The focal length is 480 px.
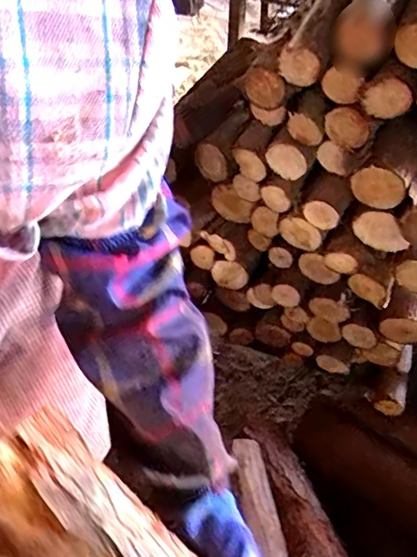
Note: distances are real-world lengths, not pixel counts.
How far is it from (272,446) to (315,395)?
276 millimetres

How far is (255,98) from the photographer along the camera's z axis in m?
0.762

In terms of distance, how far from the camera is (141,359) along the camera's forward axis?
0.389 metres

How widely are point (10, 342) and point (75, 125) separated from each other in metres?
0.451

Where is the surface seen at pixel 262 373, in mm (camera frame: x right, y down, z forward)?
(153, 265, 1377)

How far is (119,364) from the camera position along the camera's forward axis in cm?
38.6

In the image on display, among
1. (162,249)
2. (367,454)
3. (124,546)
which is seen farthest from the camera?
(367,454)

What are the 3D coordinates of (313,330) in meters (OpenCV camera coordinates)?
(0.222, 0.109, 1.023)

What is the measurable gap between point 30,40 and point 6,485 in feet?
0.876

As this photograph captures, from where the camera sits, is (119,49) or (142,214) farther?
(142,214)

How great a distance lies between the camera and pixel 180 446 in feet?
1.252

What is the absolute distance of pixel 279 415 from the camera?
1299 mm

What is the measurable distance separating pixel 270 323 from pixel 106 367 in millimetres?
701

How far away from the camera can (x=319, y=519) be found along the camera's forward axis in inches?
35.79

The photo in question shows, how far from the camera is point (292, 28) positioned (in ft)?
2.425

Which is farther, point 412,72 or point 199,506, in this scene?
point 412,72

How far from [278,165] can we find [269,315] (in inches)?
13.77

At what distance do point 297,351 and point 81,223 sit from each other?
0.820m

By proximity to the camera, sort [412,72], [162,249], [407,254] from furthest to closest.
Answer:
[407,254]
[412,72]
[162,249]

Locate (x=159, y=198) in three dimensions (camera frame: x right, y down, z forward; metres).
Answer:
(-0.036, -0.059, 0.354)

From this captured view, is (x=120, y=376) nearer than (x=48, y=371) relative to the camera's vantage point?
Yes

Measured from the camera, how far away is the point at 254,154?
0.807 metres

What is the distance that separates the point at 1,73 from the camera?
0.586ft
